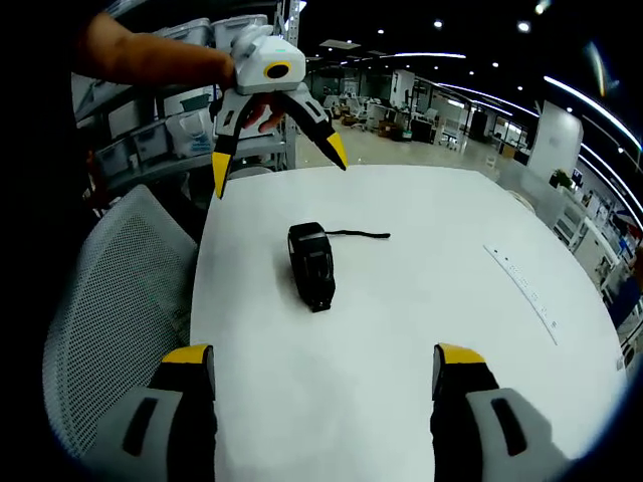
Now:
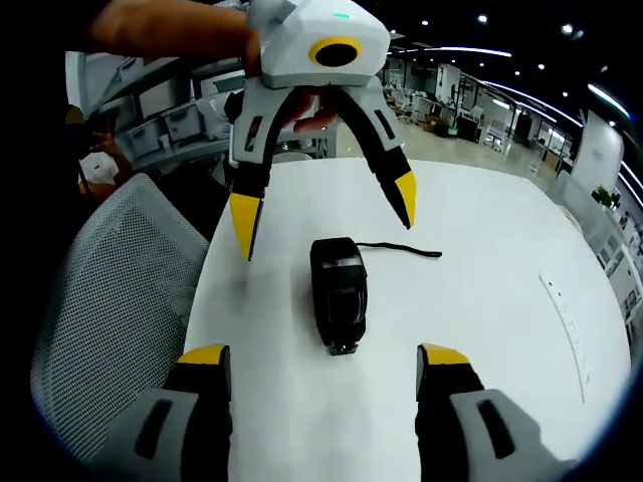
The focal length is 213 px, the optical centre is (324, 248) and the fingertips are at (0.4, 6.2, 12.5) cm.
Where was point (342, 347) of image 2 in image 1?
[320, 303]
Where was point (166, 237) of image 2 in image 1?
[163, 241]
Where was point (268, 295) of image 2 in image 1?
[256, 278]
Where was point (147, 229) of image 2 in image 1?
[146, 234]
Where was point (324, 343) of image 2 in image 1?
[305, 303]
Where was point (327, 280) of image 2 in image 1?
[302, 250]
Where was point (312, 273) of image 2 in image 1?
[291, 249]
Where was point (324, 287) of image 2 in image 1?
[301, 254]
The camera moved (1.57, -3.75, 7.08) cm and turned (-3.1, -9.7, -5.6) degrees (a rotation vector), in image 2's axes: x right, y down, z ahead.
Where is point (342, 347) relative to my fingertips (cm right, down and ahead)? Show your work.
In image 1: (320, 303)
Lens distortion: too large to triangulate
Estimated depth ≈ 18.4 cm
Right of the camera ≈ 1.7 cm
Down from the camera ≈ 9.3 cm
From the fingertips = (right, down, depth) − fingertips = (1.7, 9.3, 18.4) − (0.4, 6.2, 12.5) = (1.3, 3.1, 5.9) cm
Between the fingers? no
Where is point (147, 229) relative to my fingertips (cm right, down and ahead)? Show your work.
In image 1: (146, 234)
Lens distortion: large, but it mostly cancels out here
With the camera's turn undone = (146, 234) rotated by (3.1, 9.7, 5.6) degrees = (202, 211)
Disparity in x = 202 − 147 = 55 px
Pixels from centre = 202 − 324 = -122 px
Depth = (focal length × move right − pixels from centre × move ahead) ÷ disparity = (213 × 1.57 − (-122) × 7.08) ÷ 55 = (334.41 − (-863.76)) ÷ 55 = 1198.17 ÷ 55 = 21.8 cm
Right of the camera ≈ -24.6 cm
Down from the camera ≈ -2.7 cm
From the fingertips = (right, down, depth) − fingertips = (-24.6, -2.7, 21.8) − (0.4, 6.2, 12.5) = (-25.0, -8.9, 9.3) cm
Between the fingers? no
